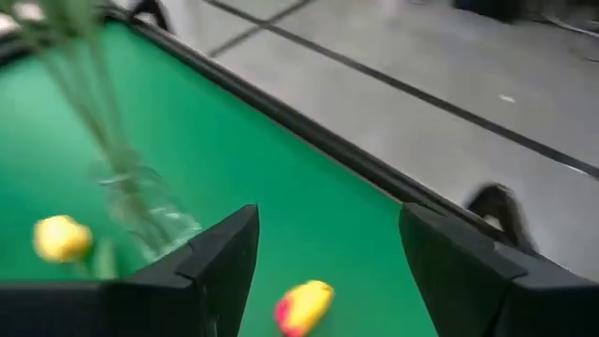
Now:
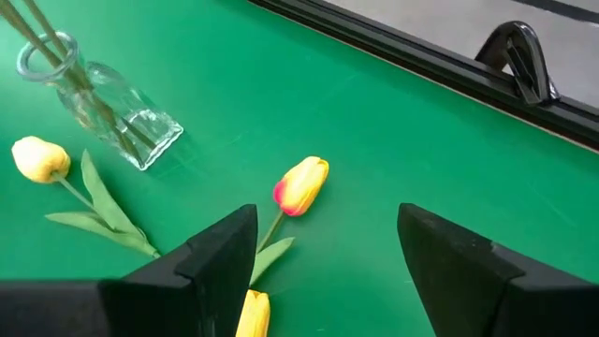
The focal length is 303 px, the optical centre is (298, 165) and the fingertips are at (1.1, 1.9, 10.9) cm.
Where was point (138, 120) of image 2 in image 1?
[165, 218]
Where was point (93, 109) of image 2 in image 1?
[132, 209]
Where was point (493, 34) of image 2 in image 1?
[480, 192]
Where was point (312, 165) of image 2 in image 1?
[316, 290]
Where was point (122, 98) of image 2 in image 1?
[159, 201]
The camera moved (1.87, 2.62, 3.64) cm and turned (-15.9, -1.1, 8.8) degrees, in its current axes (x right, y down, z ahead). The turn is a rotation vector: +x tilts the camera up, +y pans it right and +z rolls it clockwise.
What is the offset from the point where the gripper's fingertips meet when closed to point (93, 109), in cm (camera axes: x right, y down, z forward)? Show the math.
Match in image 1: (132, 209)
Lens distortion: small
With the camera's turn undone = (132, 209) rotated by (15.9, 1.1, -8.8) degrees = (144, 149)
Parallax in x = 144 - 93 = 51 px
Pixels from centre = 144 - 298 = -154 px
Depth = (focal length * move right - pixels from centre * move ahead) / parallax = (303 * 1.87 - (-154) * 3.64) / 51 = (566.61 - (-560.56)) / 51 = 1127.17 / 51 = 22.1 cm
Right of the camera: about -15.2 cm
Down from the camera: about -4.1 cm
From the fingertips = (right, down, depth) - fingertips = (-15.2, -4.1, 22.1) - (1.1, 1.9, 10.9) = (-16.3, -6.0, 11.2) cm
Between the fingers? no
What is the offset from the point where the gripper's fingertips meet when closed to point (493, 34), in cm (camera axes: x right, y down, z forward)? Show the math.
Match in image 1: (480, 192)
Lens distortion: small
With the camera's turn undone = (480, 192) rotated by (15.9, 1.1, -8.8) degrees = (489, 77)
Parallax in y = 77 - 34 = 43 px
Pixels from centre = 77 - 165 = -88 px
Depth = (focal length * move down - pixels from centre * move ahead) / parallax = (303 * 2.62 - (-88) * 3.64) / 43 = (793.86 - (-320.32)) / 43 = 1114.18 / 43 = 25.9 cm
Right of the camera: about 16.9 cm
Down from the camera: about -11.3 cm
From the fingertips = (right, down, depth) - fingertips = (16.9, -11.3, 25.9) - (1.1, 1.9, 10.9) = (15.8, -13.2, 15.0) cm
Between the fingers? no
